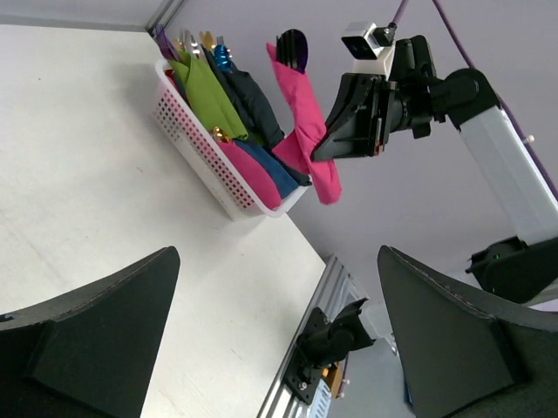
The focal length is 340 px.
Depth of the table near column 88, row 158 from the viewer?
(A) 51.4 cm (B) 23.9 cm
A
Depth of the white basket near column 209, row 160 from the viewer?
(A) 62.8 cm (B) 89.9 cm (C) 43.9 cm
A
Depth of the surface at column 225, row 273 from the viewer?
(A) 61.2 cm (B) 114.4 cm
A
